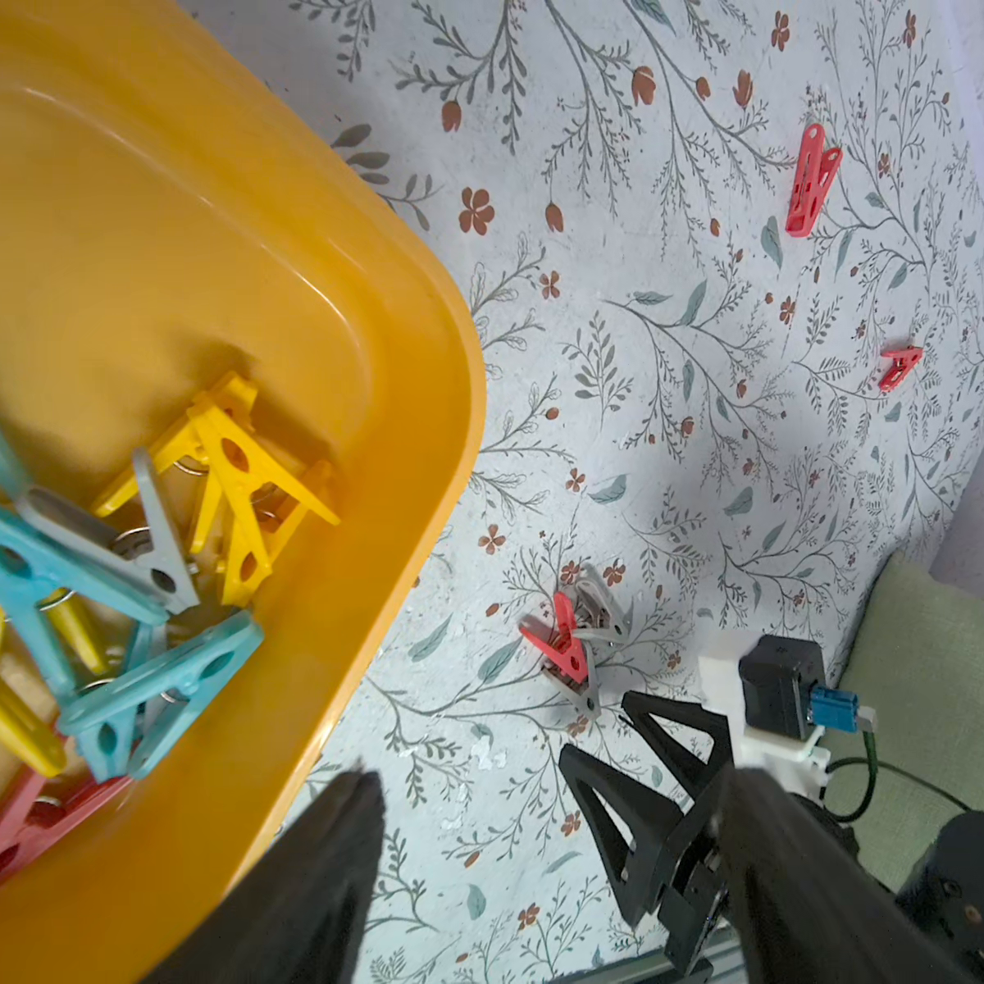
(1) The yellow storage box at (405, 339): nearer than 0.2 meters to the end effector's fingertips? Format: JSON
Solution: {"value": true}
